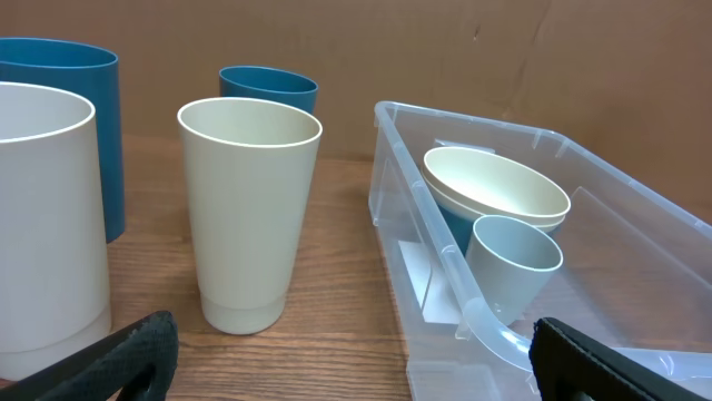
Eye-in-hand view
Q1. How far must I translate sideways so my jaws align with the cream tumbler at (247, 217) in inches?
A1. Close to 2.6 in to the left.

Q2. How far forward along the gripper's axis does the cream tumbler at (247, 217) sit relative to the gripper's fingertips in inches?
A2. Something like 4.9 in.

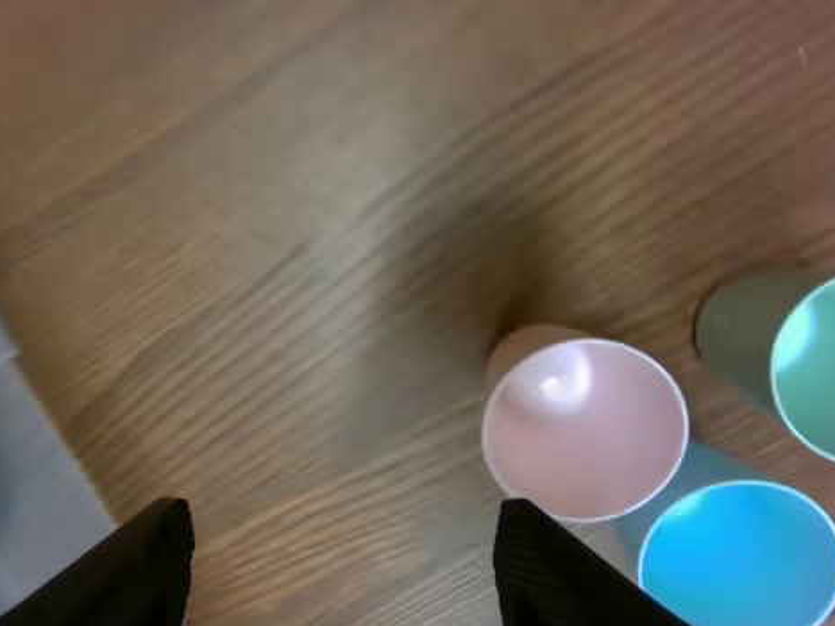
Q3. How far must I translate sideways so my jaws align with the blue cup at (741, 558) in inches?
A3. Close to 7.2 in to the right.

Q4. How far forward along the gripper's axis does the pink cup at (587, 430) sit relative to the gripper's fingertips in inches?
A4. Something like 6.3 in.

